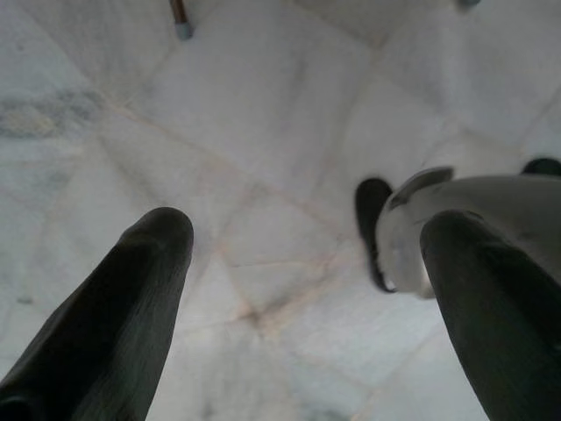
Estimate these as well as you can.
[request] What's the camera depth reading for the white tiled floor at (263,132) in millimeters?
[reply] about 578 mm
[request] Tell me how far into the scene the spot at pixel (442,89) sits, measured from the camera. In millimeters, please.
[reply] about 552 mm
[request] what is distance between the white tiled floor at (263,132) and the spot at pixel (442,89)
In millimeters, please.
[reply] about 286 mm
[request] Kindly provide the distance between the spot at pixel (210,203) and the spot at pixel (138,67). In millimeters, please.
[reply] about 251 mm
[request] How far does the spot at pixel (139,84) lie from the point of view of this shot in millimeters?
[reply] about 585 mm
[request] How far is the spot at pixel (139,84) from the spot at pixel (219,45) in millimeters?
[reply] about 147 mm
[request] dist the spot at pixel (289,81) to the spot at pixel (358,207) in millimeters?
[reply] about 228 mm
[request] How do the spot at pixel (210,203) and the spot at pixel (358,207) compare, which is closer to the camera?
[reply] the spot at pixel (358,207)
